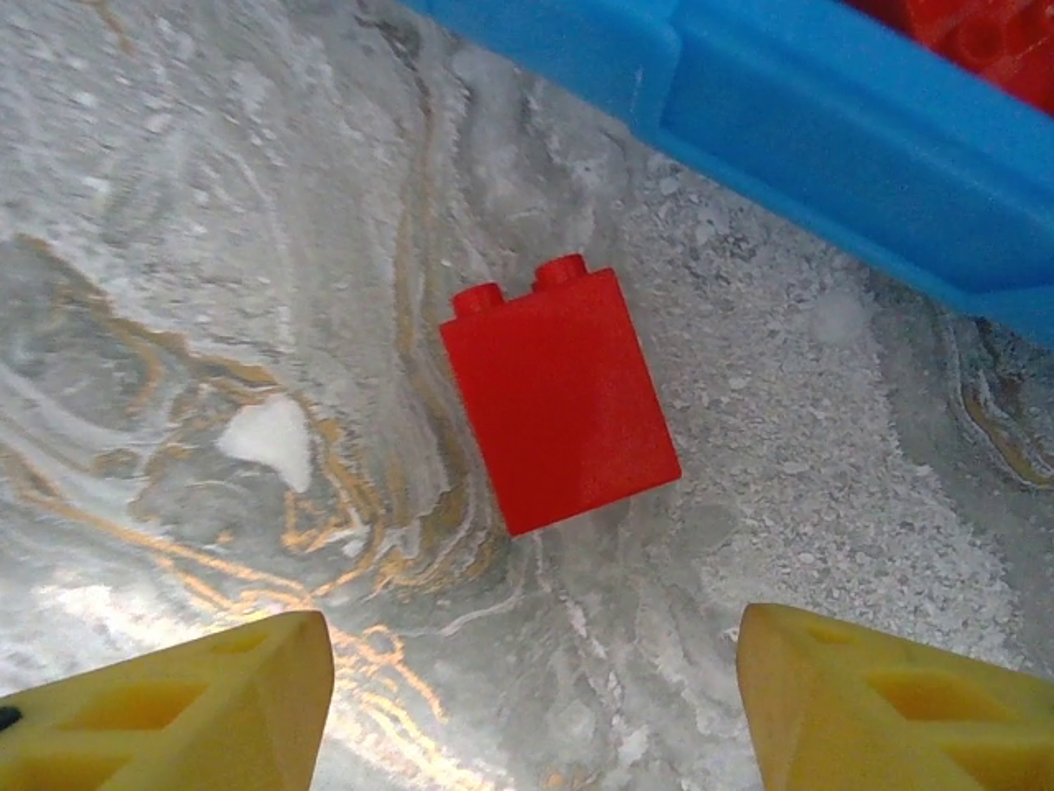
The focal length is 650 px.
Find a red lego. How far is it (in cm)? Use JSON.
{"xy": [550, 369], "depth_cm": 10.8}
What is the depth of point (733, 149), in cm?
10.8
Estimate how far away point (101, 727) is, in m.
0.07
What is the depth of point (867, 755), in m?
0.06
